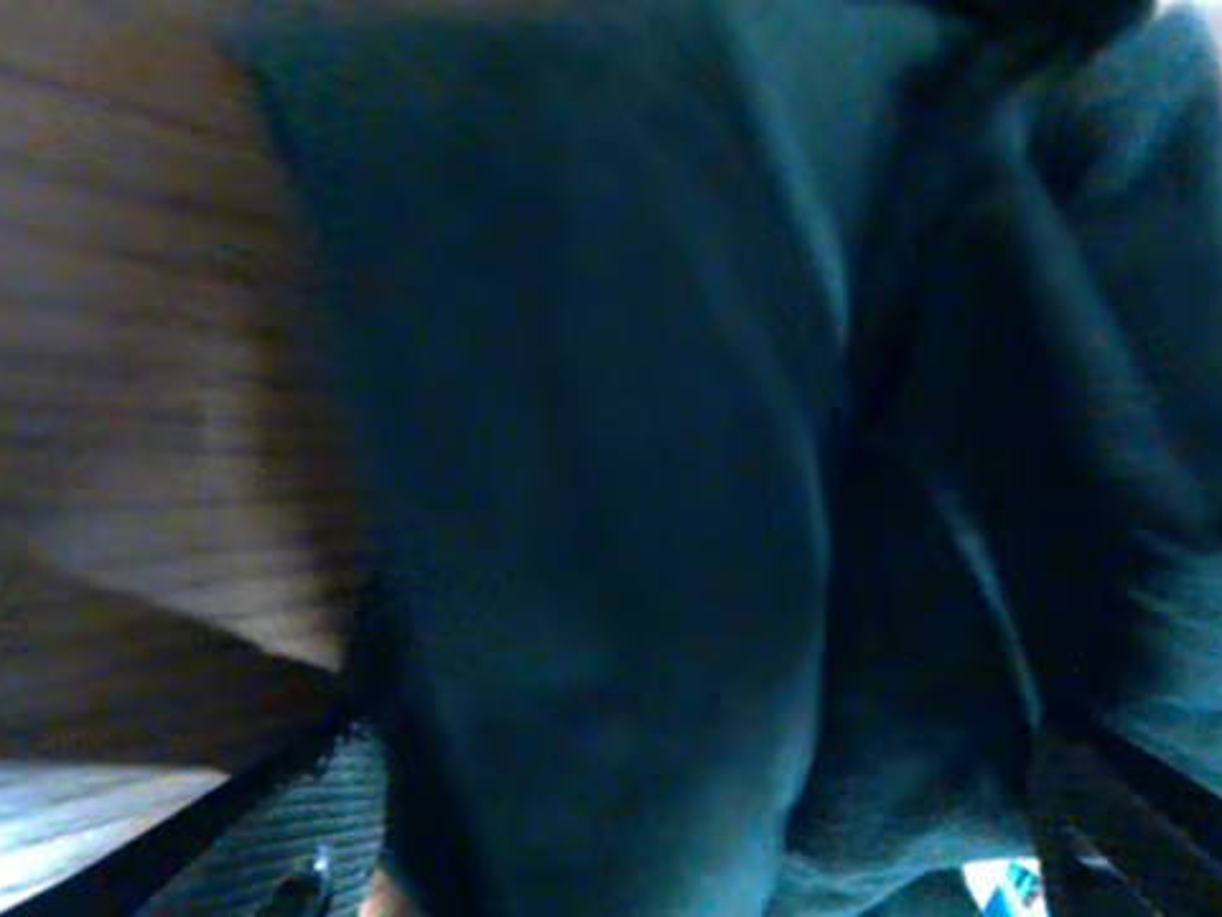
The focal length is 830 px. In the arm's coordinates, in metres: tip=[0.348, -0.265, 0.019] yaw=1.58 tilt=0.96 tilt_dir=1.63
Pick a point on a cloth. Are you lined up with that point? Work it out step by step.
Cloth: pixel (897, 447)
Spot straight below the gripper: (634, 729)
Gap right in the image ~ 0.044 m
Gap up in the image ~ 0.026 m
Image right, in the arm's axes = (cos(yaw), sin(yaw)) = (cos(1.58), sin(1.58)) = (-0.009, 1.000)
Image up, in the arm's axes = (-sin(yaw), cos(yaw)) = (-1.000, -0.009)
Move = gap right * image right + gap up * image up = 0.044 * (-0.009, 1.000) + 0.026 * (-1.000, -0.009) = (-0.026, 0.044) m
New position = tip + move = (0.348, -0.265) + (-0.026, 0.044) = (0.322, -0.221) m
Distance to move = sqrt((-0.026)**2 + 0.044**2) = 0.051 m
Lined up (within 0.02 m)? 0.051 >= 0.02, so no
